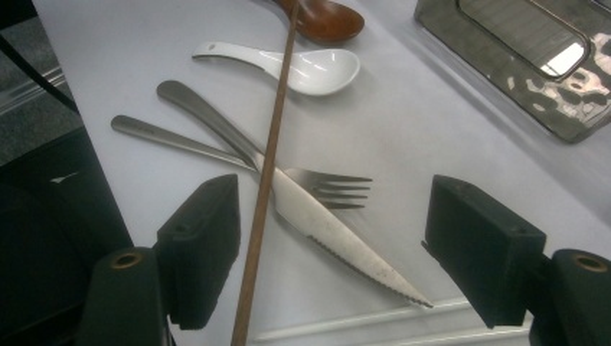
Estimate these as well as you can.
the surface at 59,327/the surface at 565,43 farther from lens: surface at 59,327
the serrated knife seen at 360,255 distance from lens (millimeters): 172
the fork seen at 335,189 or the surface at 231,325 in front: surface at 231,325
